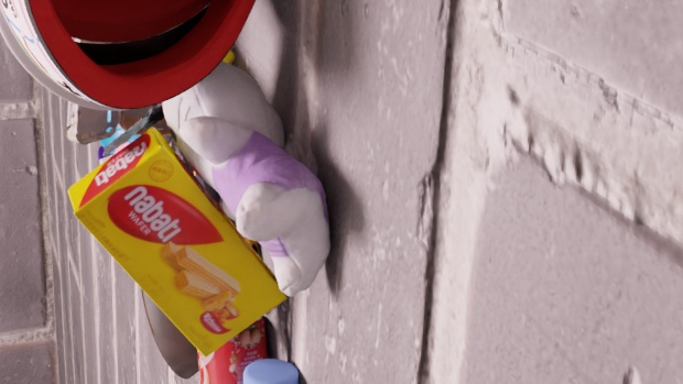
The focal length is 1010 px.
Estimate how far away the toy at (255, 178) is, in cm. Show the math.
Edge pixels: (191, 86), (322, 269)
Physical size across the line of sight ≈ 17.8 cm
Size in pixels = √((322 - 191)² + (269 - 86)²) = 225 px
Distance = focal length × physical size / size in pixels = 1010 × 17.8 / 225 = 79.9 cm
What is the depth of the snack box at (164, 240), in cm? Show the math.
Edge pixels: (106, 158), (243, 331)
Physical size across the line of sight ≈ 18.8 cm
Size in pixels = √((243 - 106)² + (331 - 158)²) = 221 px
Distance = focal length × physical size / size in pixels = 1010 × 18.8 / 221 = 85.9 cm
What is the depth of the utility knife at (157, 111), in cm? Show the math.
Edge pixels: (99, 142), (236, 52)
Physical size across the line of sight ≈ 14.4 cm
Size in pixels = √((236 - 99)² + (142 - 52)²) = 164 px
Distance = focal length × physical size / size in pixels = 1010 × 14.4 / 164 = 88.7 cm
